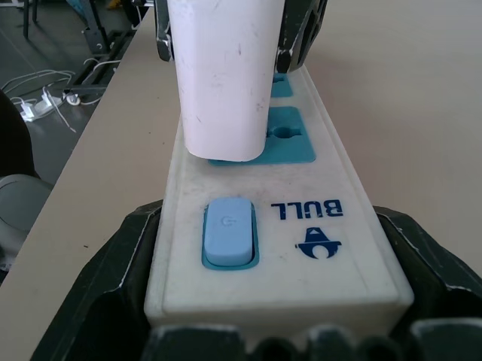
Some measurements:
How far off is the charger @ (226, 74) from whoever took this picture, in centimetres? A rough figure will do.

approximately 7 cm

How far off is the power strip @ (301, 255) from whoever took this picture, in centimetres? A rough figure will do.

approximately 7 cm

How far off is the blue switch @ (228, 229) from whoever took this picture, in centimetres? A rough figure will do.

approximately 7 cm

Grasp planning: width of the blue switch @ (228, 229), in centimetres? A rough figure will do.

approximately 1 cm

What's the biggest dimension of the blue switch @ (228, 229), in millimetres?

approximately 17 mm

